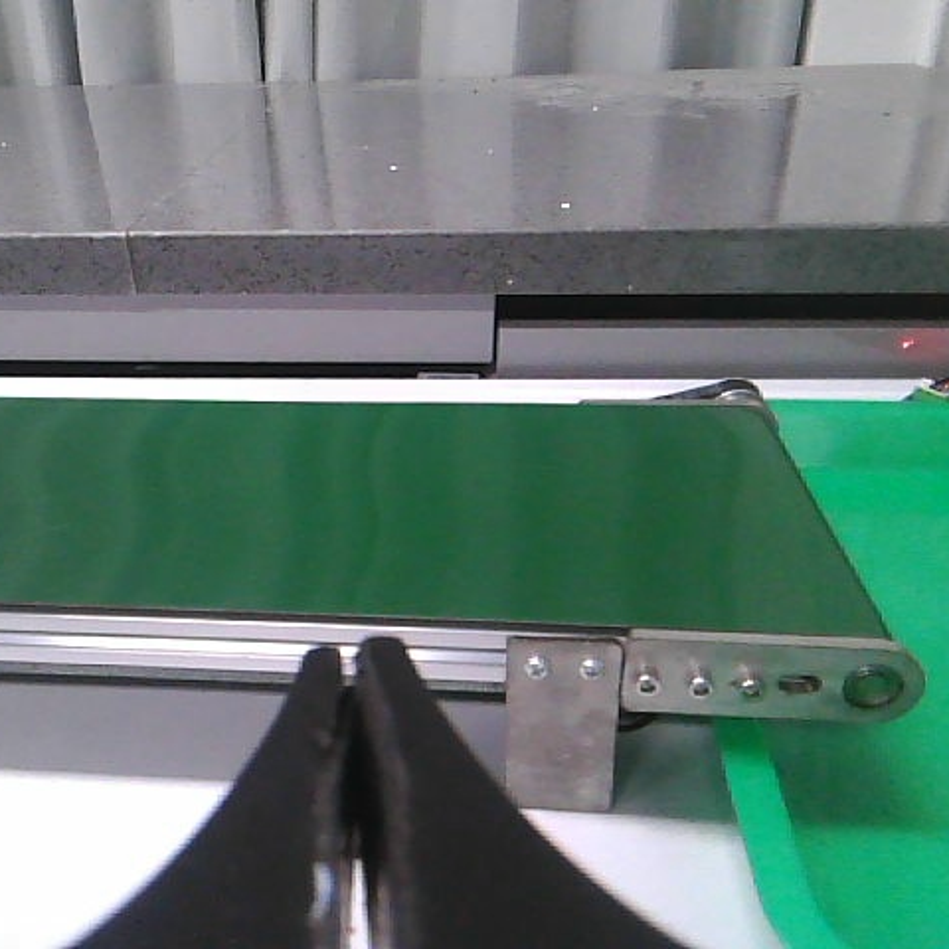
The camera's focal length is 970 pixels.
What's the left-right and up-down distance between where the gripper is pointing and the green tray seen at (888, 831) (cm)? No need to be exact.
16 cm right and 14 cm down

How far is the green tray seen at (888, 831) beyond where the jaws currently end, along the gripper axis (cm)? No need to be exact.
14 cm

